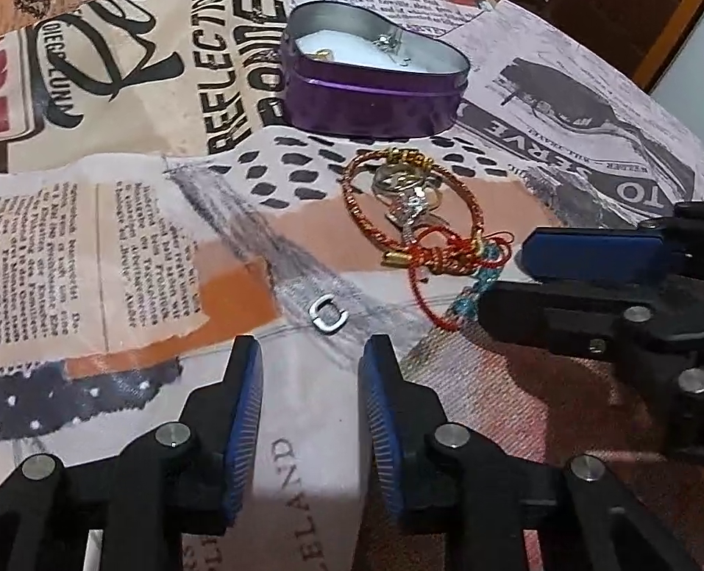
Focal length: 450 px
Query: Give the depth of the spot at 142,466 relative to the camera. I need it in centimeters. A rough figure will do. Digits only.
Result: 7
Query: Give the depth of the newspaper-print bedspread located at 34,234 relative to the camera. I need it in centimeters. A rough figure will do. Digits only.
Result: 14
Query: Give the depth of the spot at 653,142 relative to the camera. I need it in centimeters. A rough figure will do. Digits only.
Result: 26
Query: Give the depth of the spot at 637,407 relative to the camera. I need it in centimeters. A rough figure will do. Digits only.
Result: 12
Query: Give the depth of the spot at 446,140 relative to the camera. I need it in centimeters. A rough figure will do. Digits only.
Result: 21
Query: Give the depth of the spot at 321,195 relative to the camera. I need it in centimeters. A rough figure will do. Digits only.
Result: 17
